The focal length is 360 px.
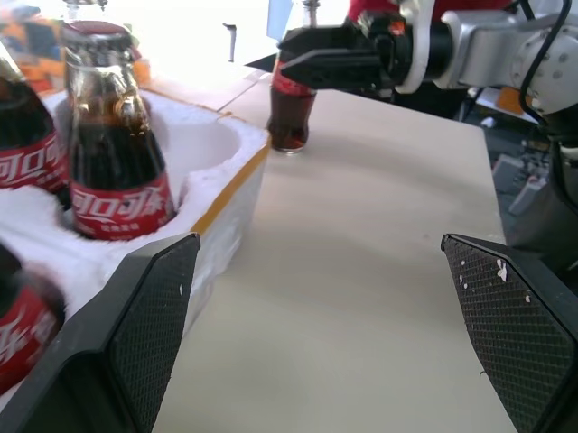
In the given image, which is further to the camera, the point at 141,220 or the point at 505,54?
the point at 505,54

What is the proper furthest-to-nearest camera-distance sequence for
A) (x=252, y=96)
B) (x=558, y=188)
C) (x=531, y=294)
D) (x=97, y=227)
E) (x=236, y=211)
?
(x=252, y=96) > (x=558, y=188) > (x=236, y=211) > (x=97, y=227) > (x=531, y=294)

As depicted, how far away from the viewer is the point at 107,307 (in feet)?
0.205

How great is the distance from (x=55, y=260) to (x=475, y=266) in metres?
0.173

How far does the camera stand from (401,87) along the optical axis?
30.1cm

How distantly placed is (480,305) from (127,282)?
0.078 metres

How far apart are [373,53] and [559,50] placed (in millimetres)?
142

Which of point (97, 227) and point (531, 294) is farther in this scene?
point (97, 227)

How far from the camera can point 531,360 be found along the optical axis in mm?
65

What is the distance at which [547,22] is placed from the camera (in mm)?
281

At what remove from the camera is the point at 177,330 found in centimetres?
8.4

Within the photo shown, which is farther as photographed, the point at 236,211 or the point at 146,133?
the point at 236,211

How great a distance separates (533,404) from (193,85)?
605mm

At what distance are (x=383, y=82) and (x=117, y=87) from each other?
20.9cm

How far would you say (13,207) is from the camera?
18.6 centimetres

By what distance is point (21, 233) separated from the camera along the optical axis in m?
0.172

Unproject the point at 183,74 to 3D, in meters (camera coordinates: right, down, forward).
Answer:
(-0.182, -0.248, 0.608)

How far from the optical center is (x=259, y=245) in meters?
0.315

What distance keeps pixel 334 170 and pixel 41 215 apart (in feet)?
1.034

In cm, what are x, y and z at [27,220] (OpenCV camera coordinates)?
(-13.4, 0.1, 17.9)

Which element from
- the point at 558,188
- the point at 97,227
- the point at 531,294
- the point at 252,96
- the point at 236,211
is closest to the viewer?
the point at 531,294

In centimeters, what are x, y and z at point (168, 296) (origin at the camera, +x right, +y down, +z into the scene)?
(-2.7, 1.7, 7.9)

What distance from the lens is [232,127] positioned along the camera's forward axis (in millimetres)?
273
